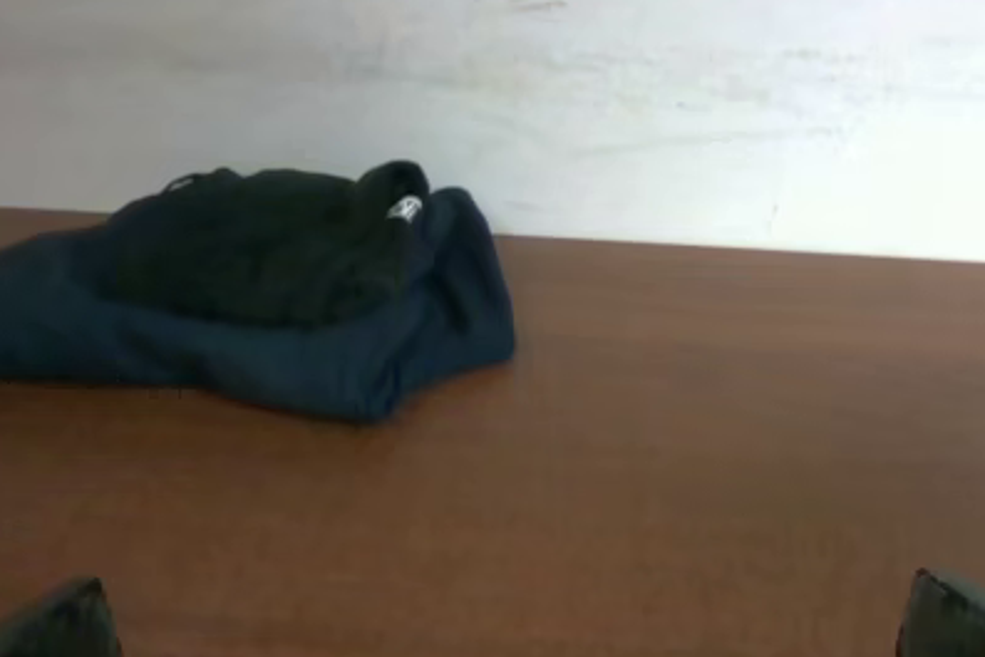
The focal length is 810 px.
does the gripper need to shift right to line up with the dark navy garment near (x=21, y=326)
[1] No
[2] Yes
1
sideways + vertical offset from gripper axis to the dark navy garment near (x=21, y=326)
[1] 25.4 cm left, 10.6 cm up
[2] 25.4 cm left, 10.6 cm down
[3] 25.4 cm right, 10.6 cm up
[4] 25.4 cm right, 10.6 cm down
2
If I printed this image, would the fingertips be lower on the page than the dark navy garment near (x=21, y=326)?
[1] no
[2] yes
2
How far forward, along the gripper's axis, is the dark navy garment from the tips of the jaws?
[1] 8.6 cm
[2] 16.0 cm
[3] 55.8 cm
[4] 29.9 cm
4
